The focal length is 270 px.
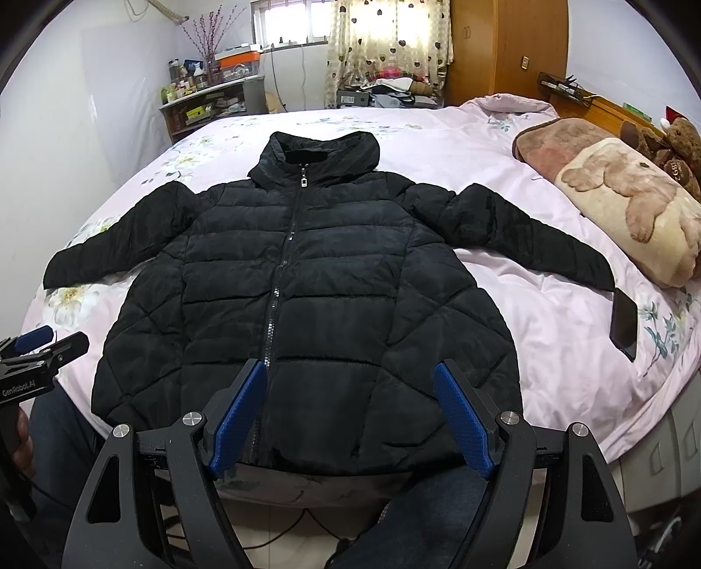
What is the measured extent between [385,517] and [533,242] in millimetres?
456

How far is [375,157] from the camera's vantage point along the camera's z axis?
0.515 metres

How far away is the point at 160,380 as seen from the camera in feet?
0.727

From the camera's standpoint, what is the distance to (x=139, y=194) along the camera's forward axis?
1.832 feet

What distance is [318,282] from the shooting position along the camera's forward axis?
1.024 feet

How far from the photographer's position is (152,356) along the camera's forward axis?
240 mm

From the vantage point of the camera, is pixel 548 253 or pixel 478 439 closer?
pixel 478 439

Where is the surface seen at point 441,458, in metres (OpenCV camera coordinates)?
(0.076, 0.134, 0.181)

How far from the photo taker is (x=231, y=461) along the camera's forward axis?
67mm

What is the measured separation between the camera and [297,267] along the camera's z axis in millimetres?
333

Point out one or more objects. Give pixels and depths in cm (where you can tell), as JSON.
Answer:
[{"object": "teddy bear", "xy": [683, 148]}, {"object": "jacket", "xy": [306, 298], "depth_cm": 29.8}]

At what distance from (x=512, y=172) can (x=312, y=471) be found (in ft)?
2.636

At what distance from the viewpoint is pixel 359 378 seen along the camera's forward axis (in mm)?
238

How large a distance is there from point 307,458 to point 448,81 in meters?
2.311

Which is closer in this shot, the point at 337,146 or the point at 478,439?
the point at 478,439

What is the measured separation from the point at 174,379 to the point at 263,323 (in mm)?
118

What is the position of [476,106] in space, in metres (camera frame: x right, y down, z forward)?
(0.692, -1.017, 1.079)

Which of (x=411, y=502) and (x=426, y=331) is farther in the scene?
(x=426, y=331)
